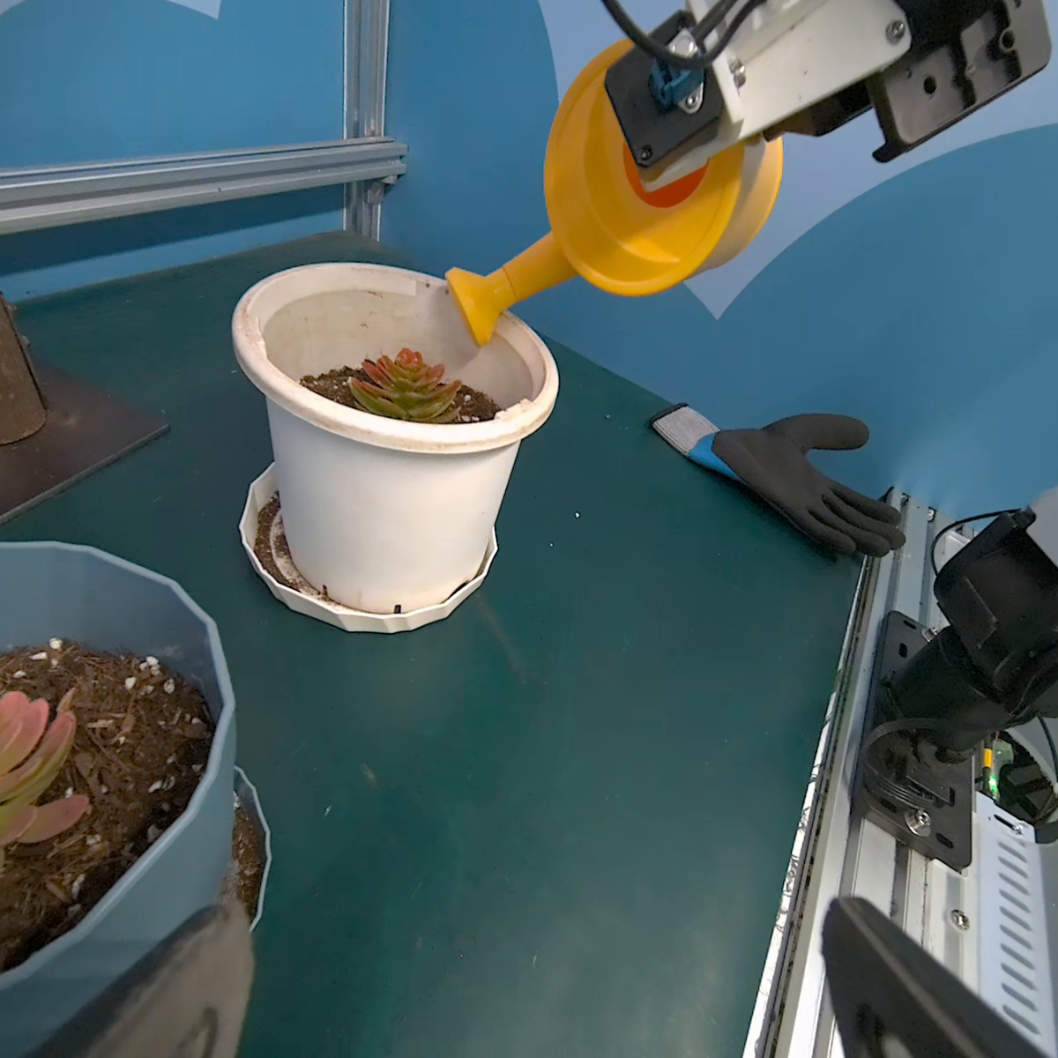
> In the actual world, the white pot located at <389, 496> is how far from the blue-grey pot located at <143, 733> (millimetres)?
138 mm
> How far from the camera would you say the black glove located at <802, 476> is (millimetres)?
541 mm
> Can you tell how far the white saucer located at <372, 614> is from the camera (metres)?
0.344 m
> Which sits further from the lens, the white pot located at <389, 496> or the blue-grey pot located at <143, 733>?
The white pot
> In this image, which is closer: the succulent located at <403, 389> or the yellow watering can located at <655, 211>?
The yellow watering can
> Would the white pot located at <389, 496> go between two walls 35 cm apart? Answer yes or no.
Yes
